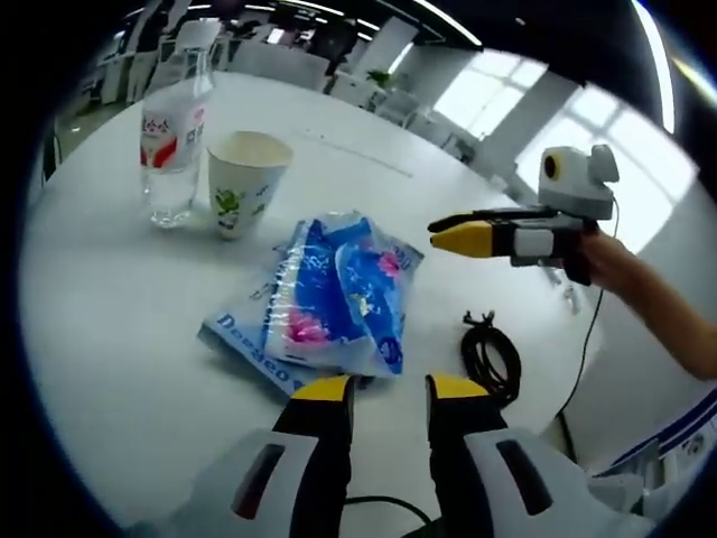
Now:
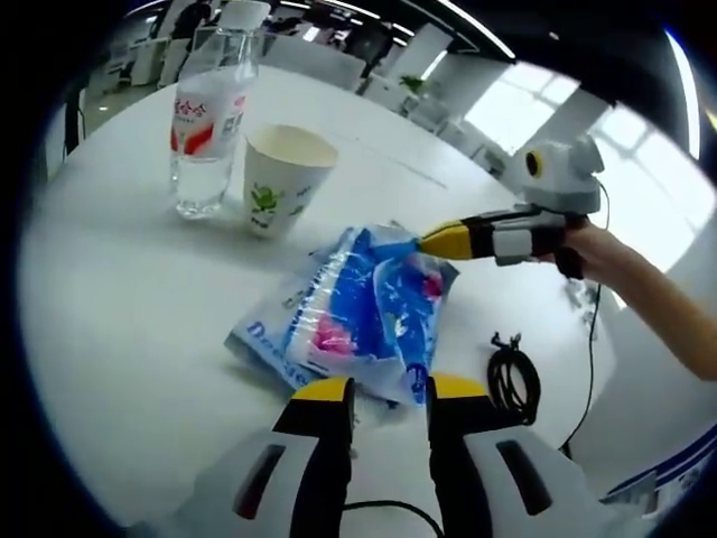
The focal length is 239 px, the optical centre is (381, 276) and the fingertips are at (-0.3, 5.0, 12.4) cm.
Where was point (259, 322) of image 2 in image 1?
[229, 314]
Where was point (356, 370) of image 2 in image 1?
[330, 354]
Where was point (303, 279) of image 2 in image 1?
[267, 273]
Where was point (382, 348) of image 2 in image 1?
[351, 328]
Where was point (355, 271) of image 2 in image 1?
[314, 261]
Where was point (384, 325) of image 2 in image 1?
[350, 307]
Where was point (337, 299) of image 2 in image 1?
[302, 291]
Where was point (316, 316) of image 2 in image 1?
[285, 311]
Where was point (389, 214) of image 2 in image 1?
[351, 204]
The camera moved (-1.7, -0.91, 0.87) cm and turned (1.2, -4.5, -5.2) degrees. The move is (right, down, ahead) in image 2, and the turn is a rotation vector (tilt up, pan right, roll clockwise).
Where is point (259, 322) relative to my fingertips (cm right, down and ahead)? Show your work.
Match in image 1: (229, 314)
Lens distortion: too large to triangulate
Depth ≈ 13.0 cm
Right of the camera ≈ -7.5 cm
Down from the camera ≈ 2.8 cm
From the fingertips = (right, down, depth) − fingertips = (-7.5, 2.8, 13.0) − (-0.3, 5.0, 12.4) = (-7.2, -2.2, 0.6) cm
Between the fingers? no
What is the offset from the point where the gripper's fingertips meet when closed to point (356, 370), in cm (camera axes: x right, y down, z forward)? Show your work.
Match in image 1: (330, 354)
Lens distortion: too large to triangulate
Depth ≈ 14.1 cm
Right of the camera ≈ -1.6 cm
Down from the camera ≈ 5.9 cm
From the fingertips = (right, down, depth) − fingertips = (-1.6, 5.9, 14.1) − (-0.3, 5.0, 12.4) = (-1.3, 0.9, 1.7) cm
Between the fingers? no
